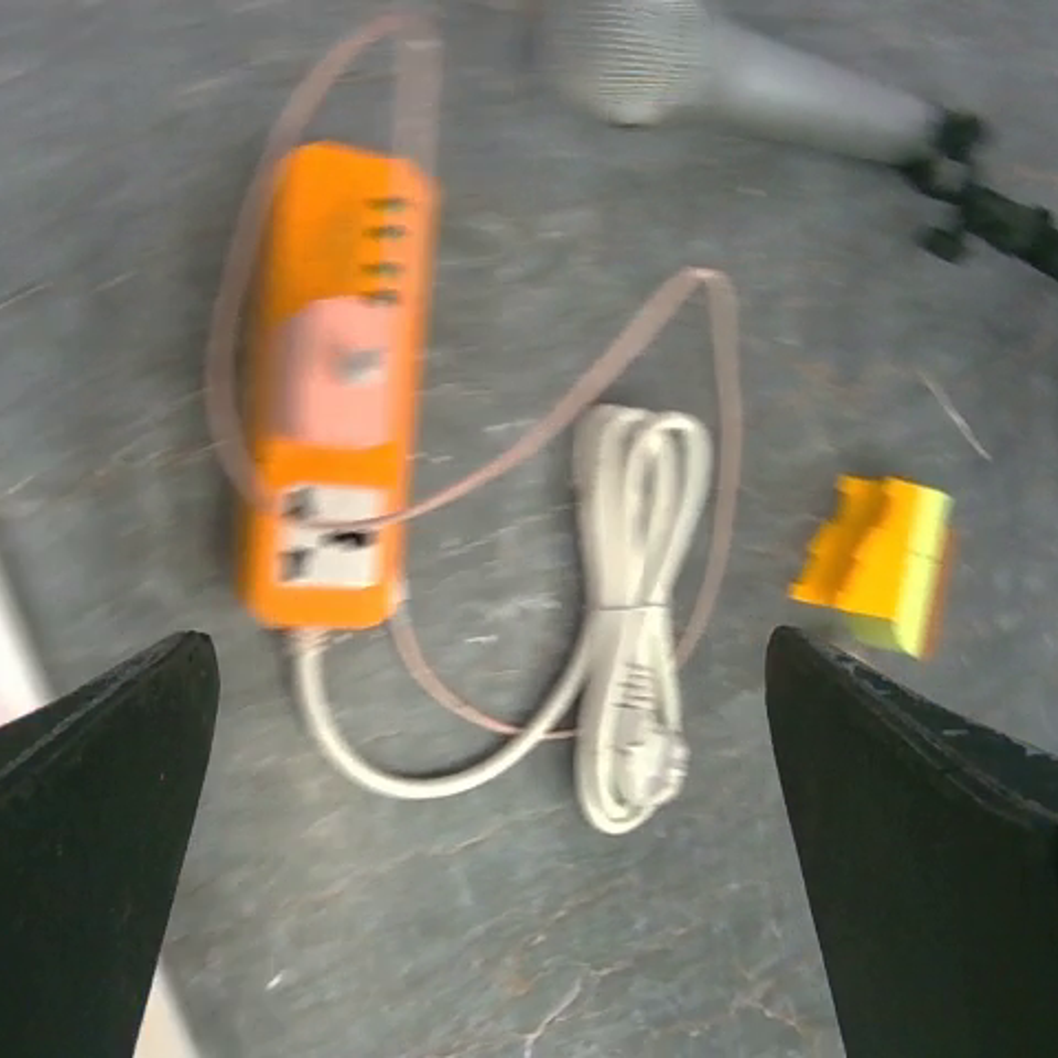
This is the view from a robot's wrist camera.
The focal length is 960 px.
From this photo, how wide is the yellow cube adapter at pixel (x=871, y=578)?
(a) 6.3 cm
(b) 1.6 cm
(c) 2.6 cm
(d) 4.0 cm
(a) 6.3 cm

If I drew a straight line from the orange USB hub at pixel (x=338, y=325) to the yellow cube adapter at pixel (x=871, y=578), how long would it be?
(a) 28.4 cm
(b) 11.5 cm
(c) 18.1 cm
(a) 28.4 cm

